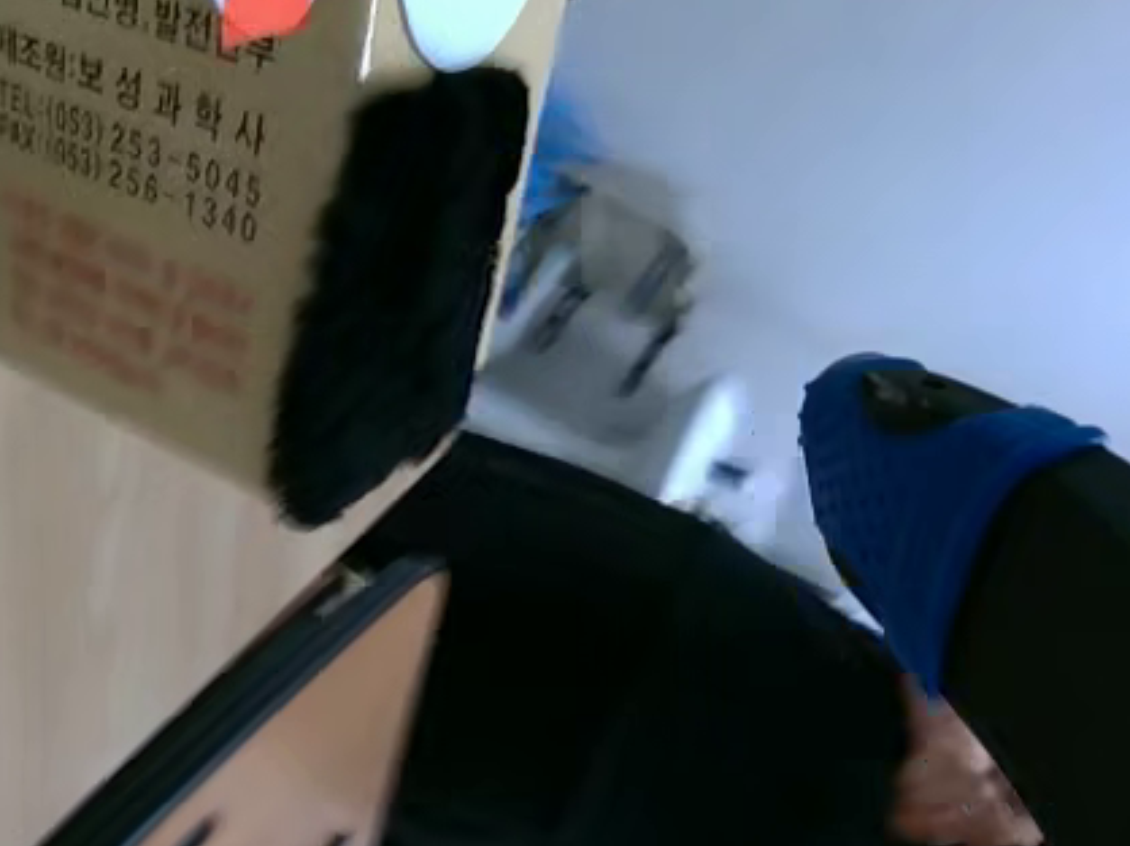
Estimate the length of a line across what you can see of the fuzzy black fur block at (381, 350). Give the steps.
Physical span ≈ 9.9 cm
Endpoints: (345, 509), (445, 74)
Apparent span = √((445 − 345)² + (509 − 74)²) = 446 px
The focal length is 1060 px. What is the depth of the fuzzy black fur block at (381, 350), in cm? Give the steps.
Depth = focal length × physical span / apparent span = 1060 × 9.9 / 446 = 23.5 cm
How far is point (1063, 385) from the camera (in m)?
1.894
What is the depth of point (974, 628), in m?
0.088
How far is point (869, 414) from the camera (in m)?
0.100
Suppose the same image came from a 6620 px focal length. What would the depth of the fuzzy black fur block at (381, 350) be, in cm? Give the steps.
Depth = focal length × physical span / apparent span = 6620 × 9.9 / 446 = 146.9 cm
